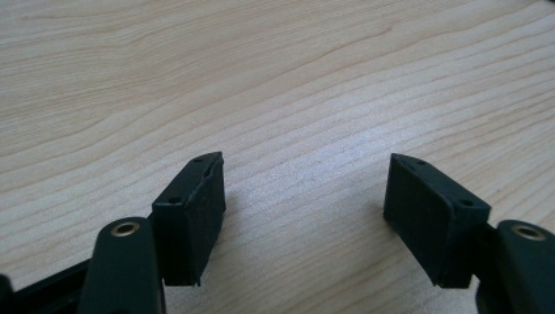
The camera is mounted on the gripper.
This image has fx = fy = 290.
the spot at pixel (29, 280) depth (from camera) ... 9.4 cm
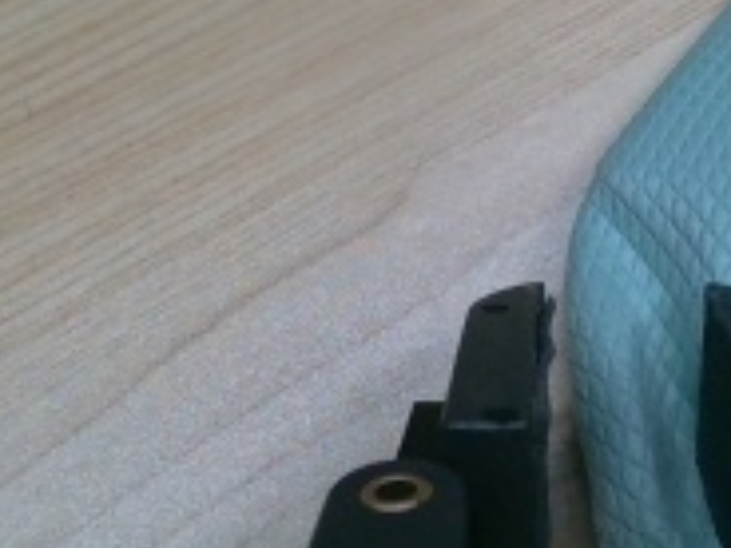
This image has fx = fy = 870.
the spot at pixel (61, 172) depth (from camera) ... 14.4 cm
